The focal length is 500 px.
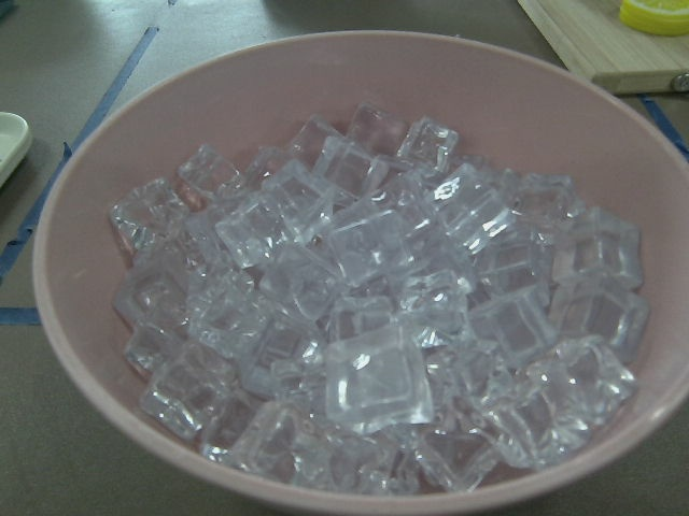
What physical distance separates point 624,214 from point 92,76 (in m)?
0.398

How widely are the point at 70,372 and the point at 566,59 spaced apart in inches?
16.14

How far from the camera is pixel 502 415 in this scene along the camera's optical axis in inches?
5.36

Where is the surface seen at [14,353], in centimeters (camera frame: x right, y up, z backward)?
(-15.2, -4.2, -22.9)

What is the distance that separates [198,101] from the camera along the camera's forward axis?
0.686 feet

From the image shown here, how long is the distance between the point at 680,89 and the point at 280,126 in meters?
0.313

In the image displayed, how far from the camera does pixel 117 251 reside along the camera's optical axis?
6.94 inches

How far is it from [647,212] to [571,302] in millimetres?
42

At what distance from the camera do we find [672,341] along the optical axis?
13.8 cm

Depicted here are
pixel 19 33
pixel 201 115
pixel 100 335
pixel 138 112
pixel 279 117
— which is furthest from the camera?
pixel 19 33

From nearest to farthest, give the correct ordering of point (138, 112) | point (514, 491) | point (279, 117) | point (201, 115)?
point (514, 491)
point (138, 112)
point (201, 115)
point (279, 117)

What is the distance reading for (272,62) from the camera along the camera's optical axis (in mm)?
222

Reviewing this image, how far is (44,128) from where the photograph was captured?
35.3cm

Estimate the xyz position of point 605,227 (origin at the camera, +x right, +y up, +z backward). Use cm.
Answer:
(9.1, 1.2, -17.5)

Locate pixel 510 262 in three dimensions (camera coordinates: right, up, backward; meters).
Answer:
(0.061, -0.001, -0.185)

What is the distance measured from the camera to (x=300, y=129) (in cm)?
23.8

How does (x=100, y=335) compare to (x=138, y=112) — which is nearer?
(x=100, y=335)

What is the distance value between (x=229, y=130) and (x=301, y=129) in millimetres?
34

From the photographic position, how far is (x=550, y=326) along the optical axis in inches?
6.24

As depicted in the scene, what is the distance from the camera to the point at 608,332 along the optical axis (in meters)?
0.155

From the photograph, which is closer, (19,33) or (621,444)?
(621,444)

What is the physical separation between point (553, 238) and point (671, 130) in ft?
0.724

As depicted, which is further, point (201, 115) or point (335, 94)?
point (335, 94)
